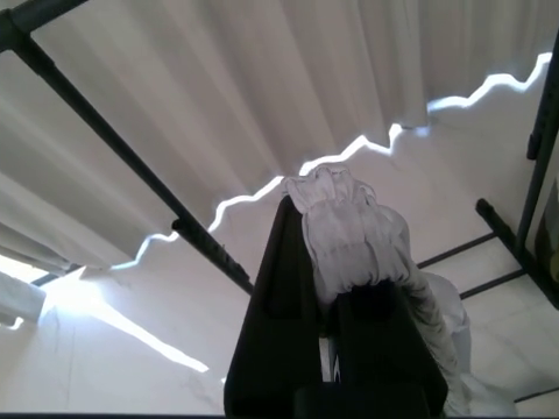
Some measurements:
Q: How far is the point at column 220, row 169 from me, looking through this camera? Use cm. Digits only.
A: 151.6
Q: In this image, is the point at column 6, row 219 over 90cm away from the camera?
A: Yes.
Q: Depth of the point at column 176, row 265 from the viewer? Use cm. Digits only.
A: 160.4
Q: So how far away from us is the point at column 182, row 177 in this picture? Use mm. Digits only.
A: 1483
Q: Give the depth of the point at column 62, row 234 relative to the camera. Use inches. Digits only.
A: 60.5
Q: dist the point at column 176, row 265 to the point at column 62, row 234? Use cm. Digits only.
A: 47.7
